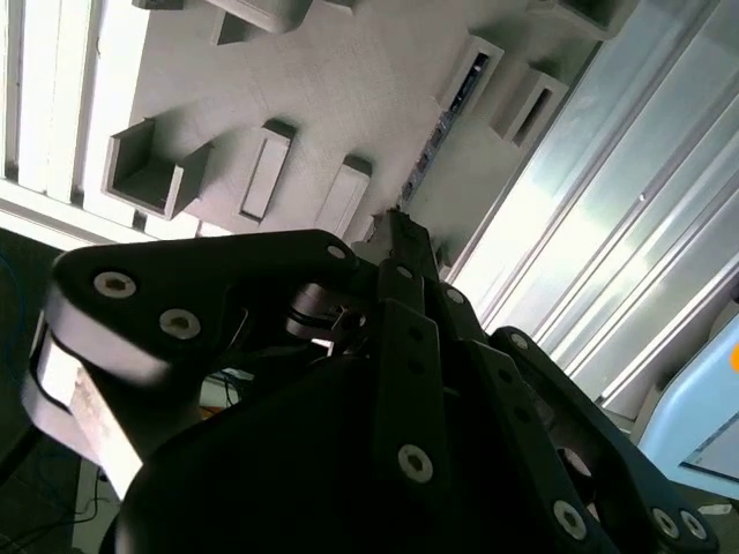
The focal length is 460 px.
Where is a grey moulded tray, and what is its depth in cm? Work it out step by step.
Location: (159, 187)
Endpoints: (108, 148), (199, 187)
Span in the image = sqrt((199 - 108)^2 + (187 - 148)^2) = 99 px
Physical span ≈ 5.0 cm
Depth = focal length * physical span / span in the image = 460 * 5.0 / 99 = 23.2 cm
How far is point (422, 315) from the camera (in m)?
0.105
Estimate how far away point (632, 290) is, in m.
0.298
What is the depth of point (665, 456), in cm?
32.0
